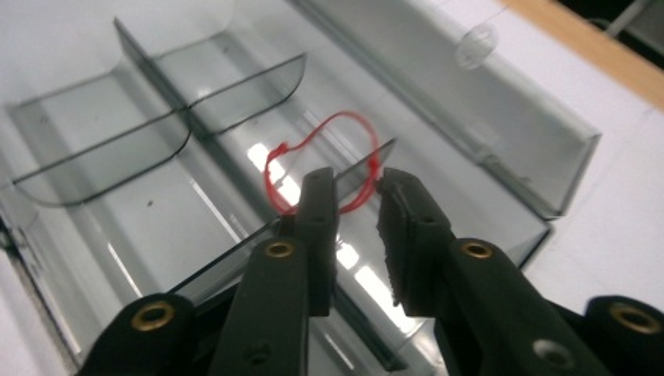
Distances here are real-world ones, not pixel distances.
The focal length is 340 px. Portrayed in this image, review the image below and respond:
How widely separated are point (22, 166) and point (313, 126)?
121mm

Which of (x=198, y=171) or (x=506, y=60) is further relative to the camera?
(x=506, y=60)

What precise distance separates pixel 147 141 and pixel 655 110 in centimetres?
30.6

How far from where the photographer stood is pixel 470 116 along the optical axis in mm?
192

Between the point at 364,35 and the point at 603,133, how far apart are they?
0.517ft

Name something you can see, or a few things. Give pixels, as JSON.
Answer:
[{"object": "red rubber band", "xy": [313, 157]}]

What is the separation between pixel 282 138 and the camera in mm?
161

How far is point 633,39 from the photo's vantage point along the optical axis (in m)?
1.204

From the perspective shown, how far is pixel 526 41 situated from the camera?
240mm

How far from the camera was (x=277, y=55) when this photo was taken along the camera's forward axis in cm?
19.0

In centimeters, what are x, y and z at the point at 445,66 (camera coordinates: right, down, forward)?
(7.1, -7.5, 21.1)

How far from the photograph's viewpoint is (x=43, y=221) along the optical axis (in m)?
0.125

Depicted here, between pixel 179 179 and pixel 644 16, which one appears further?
pixel 644 16

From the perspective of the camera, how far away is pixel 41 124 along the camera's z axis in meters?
0.144

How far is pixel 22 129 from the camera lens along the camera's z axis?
14.2 centimetres

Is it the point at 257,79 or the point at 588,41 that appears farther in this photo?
the point at 588,41

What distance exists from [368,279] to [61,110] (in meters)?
0.152

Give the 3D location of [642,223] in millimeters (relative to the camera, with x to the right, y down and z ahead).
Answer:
(161, 18, 174)
